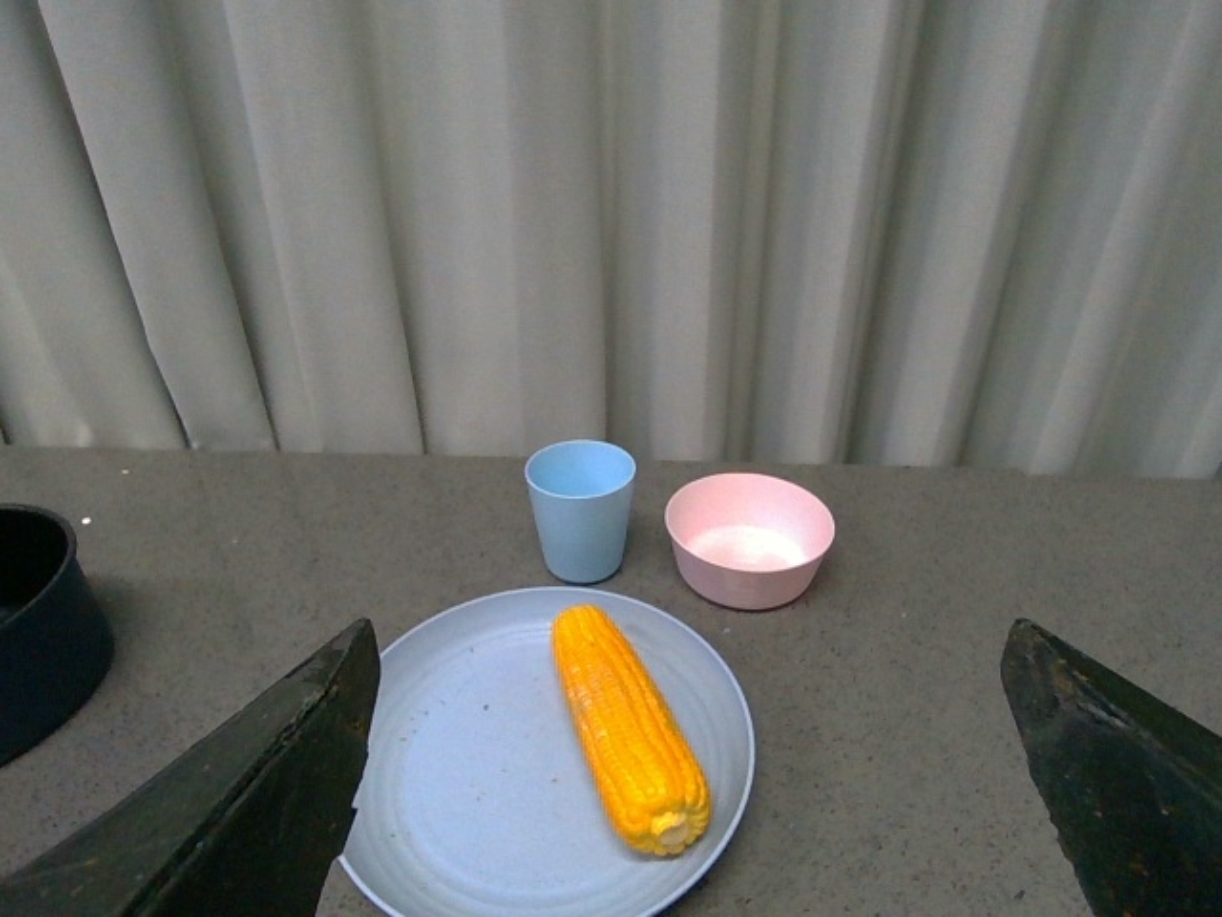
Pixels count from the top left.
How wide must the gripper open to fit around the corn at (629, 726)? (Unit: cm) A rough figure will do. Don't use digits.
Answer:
five centimetres
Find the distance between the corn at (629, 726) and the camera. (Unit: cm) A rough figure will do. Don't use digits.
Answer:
thirty-eight centimetres
